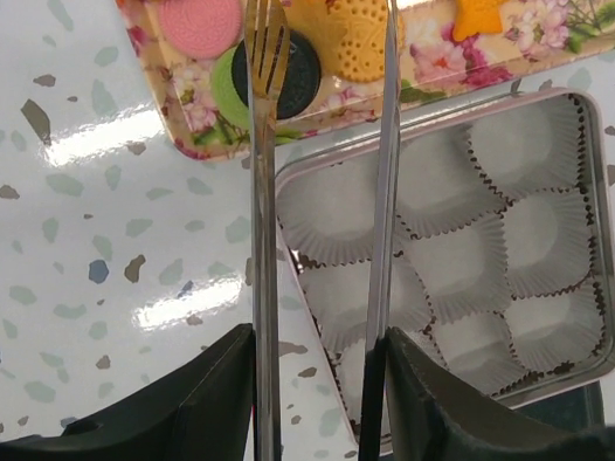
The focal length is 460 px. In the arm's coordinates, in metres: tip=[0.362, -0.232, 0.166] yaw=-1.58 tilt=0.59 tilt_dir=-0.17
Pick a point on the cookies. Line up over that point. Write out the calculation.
Cookies: pixel (360, 33)
Spot straight below the gripper: (304, 246)
Error right in the image ≈ 0.032 m
Error up in the image ≈ 0.117 m
Image right, in the arm's axes = (cos(yaw), sin(yaw)) = (cos(-1.58), sin(-1.58)) = (-0.009, -1.000)
Image up, in the arm's axes = (-sin(yaw), cos(yaw)) = (1.000, -0.009)
Move = error right × image right + error up × image up = 0.032 × (-0.009, -1.000) + 0.117 × (1.000, -0.009) = (0.117, -0.033) m
New position = tip + move = (0.362, -0.232) + (0.117, -0.033) = (0.479, -0.265) m
Length of the move = √(0.117² + (-0.033)²) = 0.122 m
Lined up before the move (within 0.02 m)? 0.122 ≥ 0.02, so no
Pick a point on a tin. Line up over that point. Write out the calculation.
Tin: pixel (599, 208)
Spot straight below the gripper: (304, 246)
Error right in the image ≈ 0.171 m
Error up in the image ≈ 0.024 m
Image right, in the arm's axes = (cos(yaw), sin(yaw)) = (cos(-1.58), sin(-1.58)) = (-0.009, -1.000)
Image up, in the arm's axes = (-sin(yaw), cos(yaw)) = (1.000, -0.009)
Move = error right × image right + error up × image up = 0.171 × (-0.009, -1.000) + 0.024 × (1.000, -0.009) = (0.022, -0.171) m
New position = tip + move = (0.362, -0.232) + (0.022, -0.171) = (0.384, -0.403) m
Length of the move = √(0.022² + (-0.171)²) = 0.172 m
Lined up before the move (within 0.02 m)? 0.172 ≥ 0.02, so no
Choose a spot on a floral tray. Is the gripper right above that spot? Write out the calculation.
Floral tray: pixel (547, 27)
Spot straight below the gripper: (304, 246)
Error right in the image ≈ 0.148 m
Error up in the image ≈ 0.127 m
Image right, in the arm's axes = (cos(yaw), sin(yaw)) = (cos(-1.58), sin(-1.58)) = (-0.009, -1.000)
Image up, in the arm's axes = (-sin(yaw), cos(yaw)) = (1.000, -0.009)
Move = error right × image right + error up × image up = 0.148 × (-0.009, -1.000) + 0.127 × (1.000, -0.009) = (0.126, -0.149) m
New position = tip + move = (0.362, -0.232) + (0.126, -0.149) = (0.488, -0.381) m
Length of the move = √(0.126² + (-0.149)²) = 0.195 m
Lined up (within 0.02 m)? 0.195 ≥ 0.02, so no
